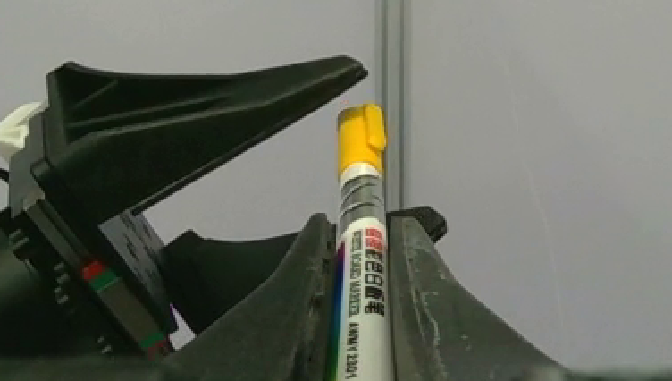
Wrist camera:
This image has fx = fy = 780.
> Where along the depth axis is point (x=172, y=229), counting from the camera, in cm? Answer in JSON.
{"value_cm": 74.7}
> what depth is point (x=553, y=117) at
Use cm. Answer in JSON.
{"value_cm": 78.7}
> How far is point (x=494, y=122) from where the picture was taken, in cm? Answer in JSON.
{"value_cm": 83.9}
> Point (x=47, y=321) and point (x=168, y=247): which one is nearer to the camera? Answer in JSON.
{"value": "point (x=47, y=321)"}
> From the camera, how far is point (x=553, y=203), in cm? Answer in JSON.
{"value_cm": 79.4}
> If I'm looking through this camera, how far away is point (x=170, y=160), in cm? Answer in JSON.
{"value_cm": 19.7}
